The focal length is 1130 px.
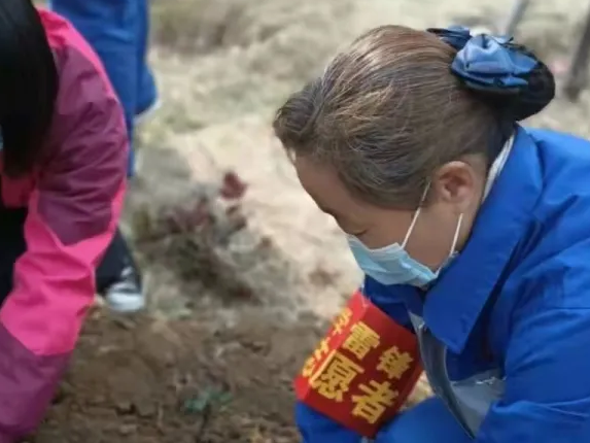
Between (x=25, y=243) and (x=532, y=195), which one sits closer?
(x=532, y=195)

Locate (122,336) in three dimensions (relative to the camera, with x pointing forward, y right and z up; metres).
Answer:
(2.45, -0.38, -0.25)

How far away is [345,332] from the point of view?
5.78 ft

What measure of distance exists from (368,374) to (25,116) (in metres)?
0.66

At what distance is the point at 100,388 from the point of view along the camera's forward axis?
222 cm

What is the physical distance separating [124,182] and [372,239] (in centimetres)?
75

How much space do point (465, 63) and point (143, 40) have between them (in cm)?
192

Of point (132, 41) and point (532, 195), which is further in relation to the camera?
point (132, 41)

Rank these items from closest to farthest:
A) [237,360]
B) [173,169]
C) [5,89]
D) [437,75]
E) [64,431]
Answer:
1. [437,75]
2. [5,89]
3. [64,431]
4. [237,360]
5. [173,169]

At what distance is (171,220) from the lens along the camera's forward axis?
2914 mm

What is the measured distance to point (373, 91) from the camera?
1299mm

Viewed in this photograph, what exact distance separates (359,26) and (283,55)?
431 mm

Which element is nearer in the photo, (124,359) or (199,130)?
(124,359)

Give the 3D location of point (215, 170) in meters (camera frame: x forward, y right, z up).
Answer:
(3.34, -0.23, 0.15)

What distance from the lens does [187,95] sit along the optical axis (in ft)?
12.1

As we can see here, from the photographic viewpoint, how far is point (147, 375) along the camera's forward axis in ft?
7.60

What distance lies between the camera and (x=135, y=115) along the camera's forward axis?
3001 mm

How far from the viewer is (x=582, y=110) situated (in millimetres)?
3854

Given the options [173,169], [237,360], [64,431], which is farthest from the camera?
[173,169]

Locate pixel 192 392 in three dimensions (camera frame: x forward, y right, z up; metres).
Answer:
(2.29, -0.21, -0.35)

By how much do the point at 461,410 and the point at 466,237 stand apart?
0.37 meters

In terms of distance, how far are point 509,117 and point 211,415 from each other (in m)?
1.08

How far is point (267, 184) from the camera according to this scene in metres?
3.31
